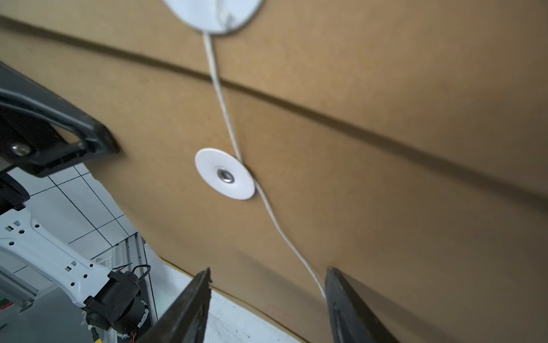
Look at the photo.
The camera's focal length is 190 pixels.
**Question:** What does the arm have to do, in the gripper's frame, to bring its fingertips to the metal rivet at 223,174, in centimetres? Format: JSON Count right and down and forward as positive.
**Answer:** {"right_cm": -1.8, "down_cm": -5.3, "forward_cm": 0.4}

